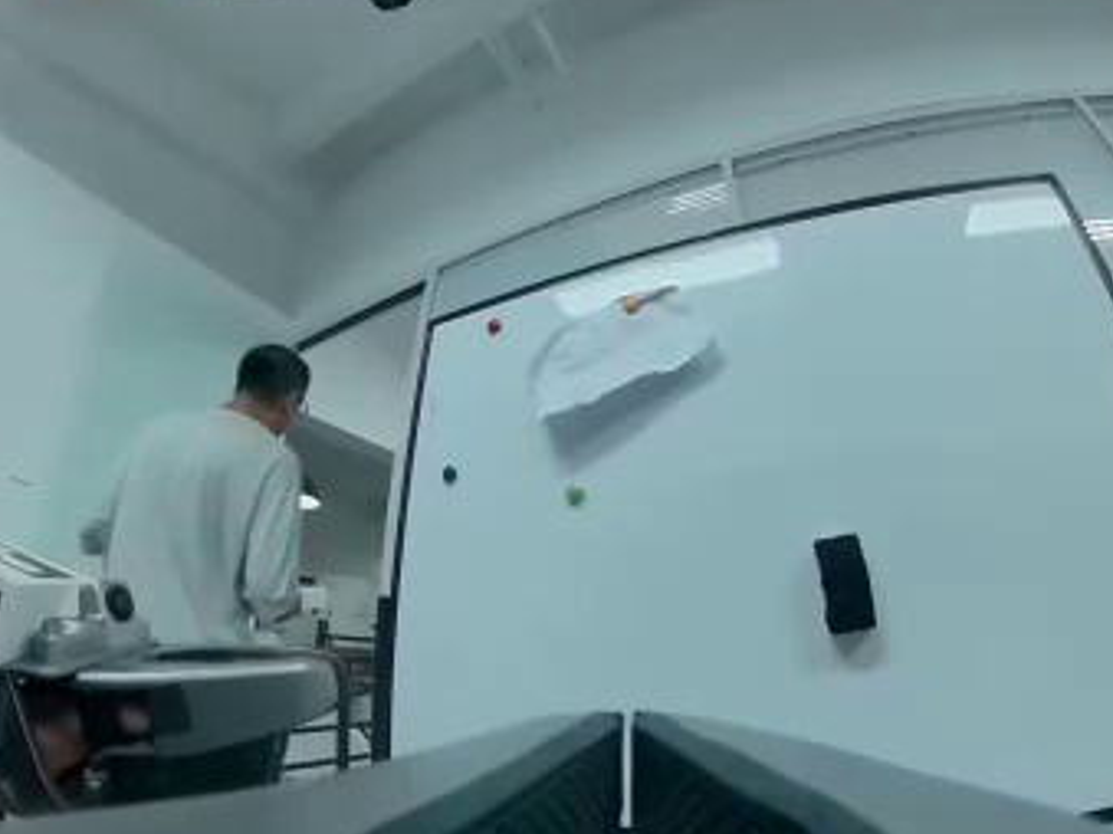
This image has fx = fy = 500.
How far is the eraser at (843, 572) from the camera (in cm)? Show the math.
Physical size ≈ 10.6 cm
Endpoints: (838, 537), (853, 635)
Size in the image = √((853 - 838)² + (635 - 537)²) = 99 px
Depth = focal length · physical size / size in the image = 500 · 10.6 / 99 = 53.5 cm
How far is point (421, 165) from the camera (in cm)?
214.5
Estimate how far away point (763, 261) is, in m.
0.708
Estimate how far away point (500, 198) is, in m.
1.776
